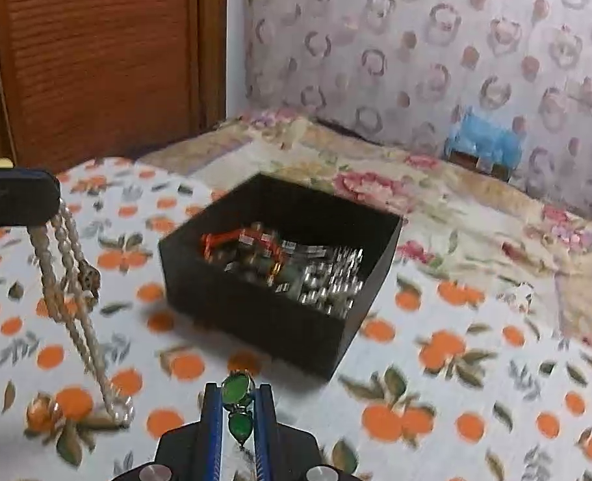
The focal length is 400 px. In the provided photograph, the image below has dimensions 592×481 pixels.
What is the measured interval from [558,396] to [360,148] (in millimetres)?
1243

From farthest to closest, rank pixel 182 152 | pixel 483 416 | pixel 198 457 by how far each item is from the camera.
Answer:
pixel 182 152 → pixel 483 416 → pixel 198 457

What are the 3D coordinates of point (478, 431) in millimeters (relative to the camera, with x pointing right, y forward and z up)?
(118, 210, -111)

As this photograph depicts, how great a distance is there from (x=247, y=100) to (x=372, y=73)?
806 millimetres

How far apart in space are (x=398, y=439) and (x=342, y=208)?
17.8 centimetres

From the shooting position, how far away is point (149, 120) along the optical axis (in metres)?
1.196

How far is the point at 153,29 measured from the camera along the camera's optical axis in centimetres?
106.7

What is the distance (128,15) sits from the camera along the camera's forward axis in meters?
0.963

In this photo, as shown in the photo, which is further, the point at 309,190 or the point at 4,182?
the point at 309,190

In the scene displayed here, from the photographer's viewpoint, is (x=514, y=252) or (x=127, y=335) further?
(x=514, y=252)

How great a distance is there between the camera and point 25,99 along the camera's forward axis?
76.3cm

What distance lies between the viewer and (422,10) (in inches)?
66.35

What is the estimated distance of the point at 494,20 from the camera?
1.550 metres

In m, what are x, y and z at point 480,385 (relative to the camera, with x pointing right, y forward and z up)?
(0.129, 0.240, -0.092)

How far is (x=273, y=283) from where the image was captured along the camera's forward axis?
0.926ft

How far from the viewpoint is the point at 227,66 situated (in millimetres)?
2237

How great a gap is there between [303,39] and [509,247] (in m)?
1.614
